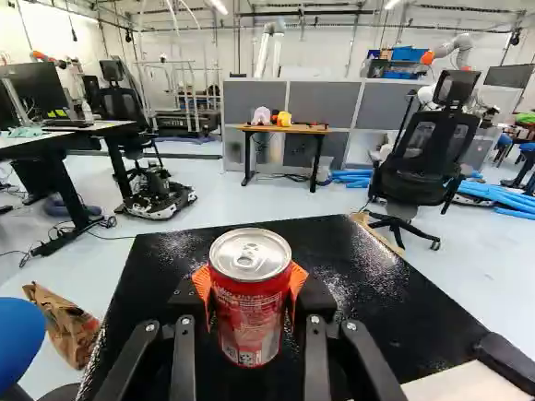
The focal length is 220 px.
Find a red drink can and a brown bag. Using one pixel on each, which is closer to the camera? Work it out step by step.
Red drink can: pixel (249, 257), depth ≈ 14.8 cm
Brown bag: pixel (72, 327), depth ≈ 85.3 cm
Comparison: 14.8 < 85.3
Closer to the camera: red drink can
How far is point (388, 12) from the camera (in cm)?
541.0
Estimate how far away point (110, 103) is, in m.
2.062
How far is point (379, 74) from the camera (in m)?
2.492
